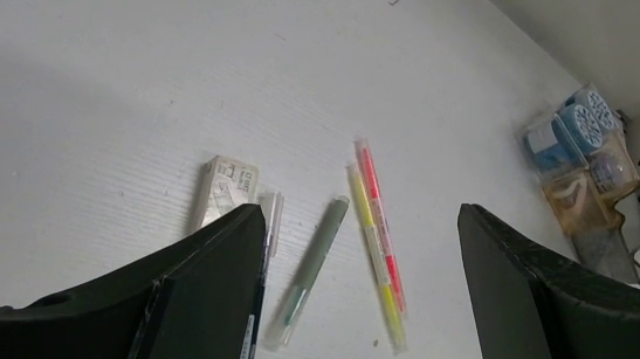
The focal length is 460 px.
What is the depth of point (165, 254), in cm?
9.9
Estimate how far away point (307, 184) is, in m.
0.344
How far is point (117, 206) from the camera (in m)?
0.253
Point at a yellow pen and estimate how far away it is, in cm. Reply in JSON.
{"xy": [355, 174], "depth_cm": 37.8}
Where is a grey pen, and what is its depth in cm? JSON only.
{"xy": [289, 311], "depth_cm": 29.9}
